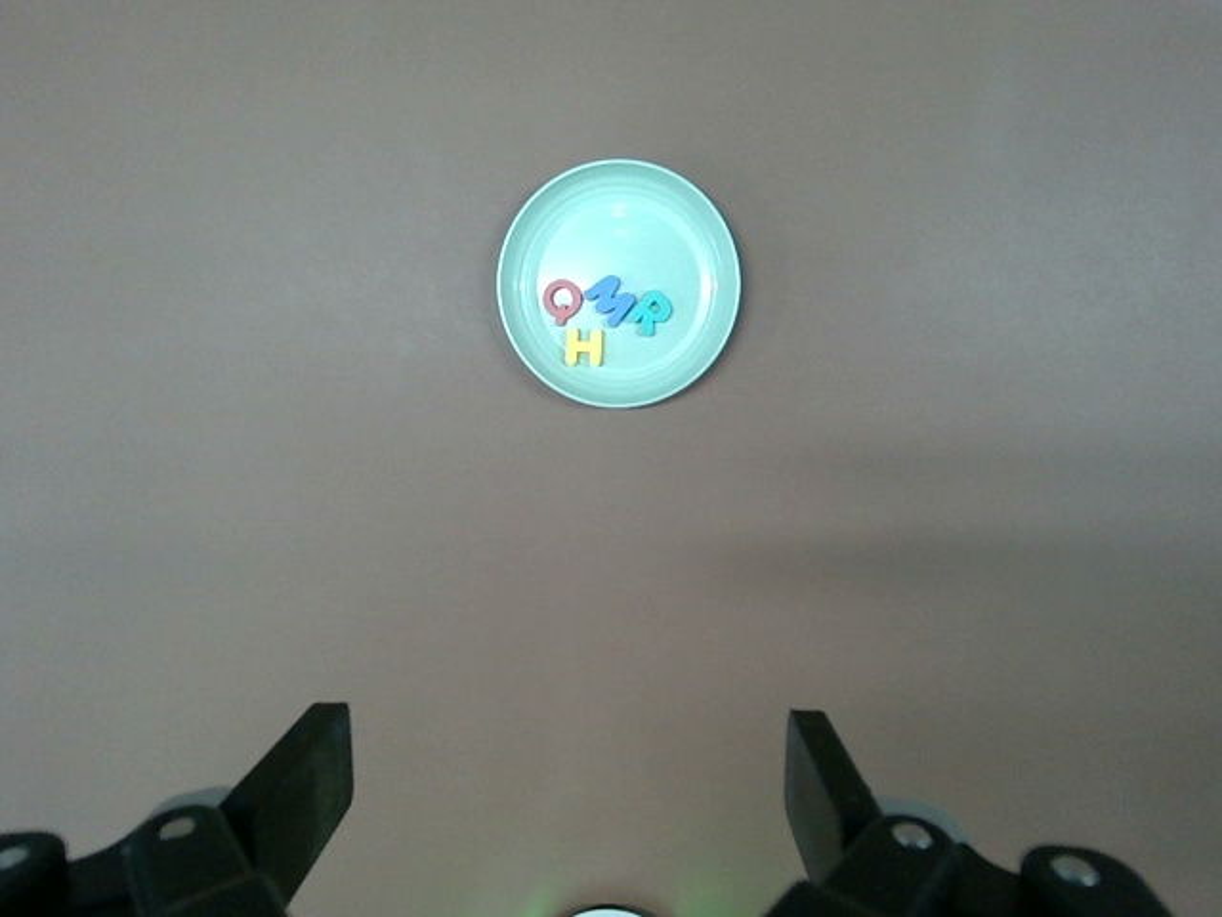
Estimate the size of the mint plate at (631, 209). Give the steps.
Physical size ≈ 19.9 cm
Edges: (619, 161), (619, 407)
Size in pixels = 407 - 161 = 246 px
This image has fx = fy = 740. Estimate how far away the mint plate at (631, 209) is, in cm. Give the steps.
Distance = focal length × physical size / size in pixels = 740 × 19.9 / 246 = 59.9 cm
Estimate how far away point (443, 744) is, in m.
0.702
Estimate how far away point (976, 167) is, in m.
0.603
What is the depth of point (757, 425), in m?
0.643
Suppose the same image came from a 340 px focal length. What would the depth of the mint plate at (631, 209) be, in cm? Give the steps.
Distance = focal length × physical size / size in pixels = 340 × 19.9 / 246 = 27.5 cm
